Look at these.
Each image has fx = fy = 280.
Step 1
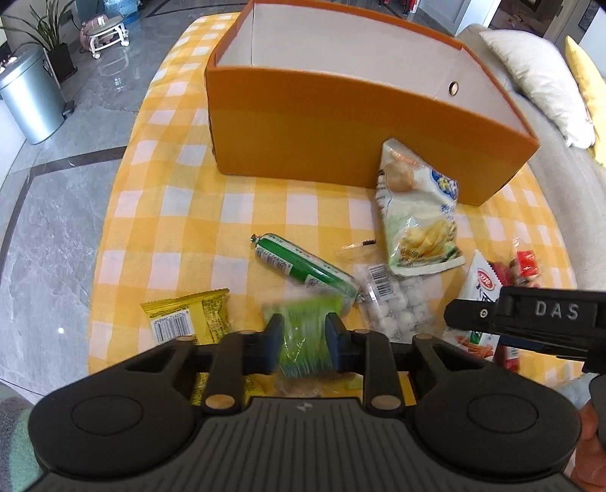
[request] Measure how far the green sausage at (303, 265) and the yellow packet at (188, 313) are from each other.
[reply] ~87 mm
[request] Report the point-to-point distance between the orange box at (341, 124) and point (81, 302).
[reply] ~705 mm
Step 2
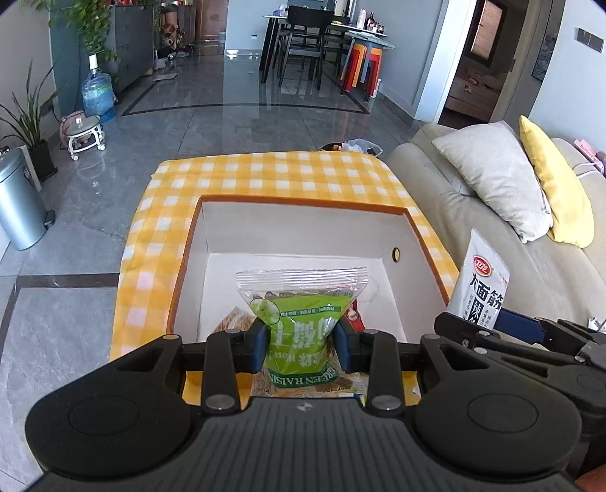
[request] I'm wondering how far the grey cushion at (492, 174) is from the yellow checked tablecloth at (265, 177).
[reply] ~585 mm
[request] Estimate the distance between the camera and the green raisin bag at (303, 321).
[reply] ~129 mm
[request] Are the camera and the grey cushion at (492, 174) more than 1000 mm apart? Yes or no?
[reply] no
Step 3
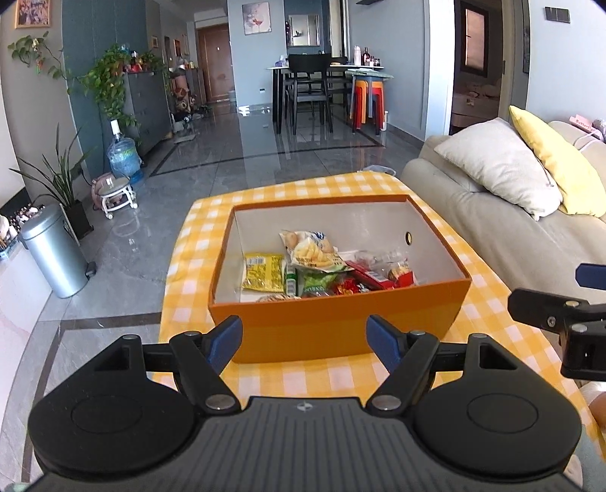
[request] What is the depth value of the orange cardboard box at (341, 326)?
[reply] ~293 mm
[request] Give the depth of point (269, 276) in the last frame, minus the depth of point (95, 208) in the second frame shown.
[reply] -547 mm
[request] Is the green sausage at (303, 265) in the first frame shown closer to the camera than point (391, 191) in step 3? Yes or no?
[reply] yes
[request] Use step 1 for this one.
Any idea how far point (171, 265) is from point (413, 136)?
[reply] ~214 mm
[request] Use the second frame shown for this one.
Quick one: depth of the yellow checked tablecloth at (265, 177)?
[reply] ~571 mm
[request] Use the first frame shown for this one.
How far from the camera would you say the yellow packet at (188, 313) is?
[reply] ~177 mm
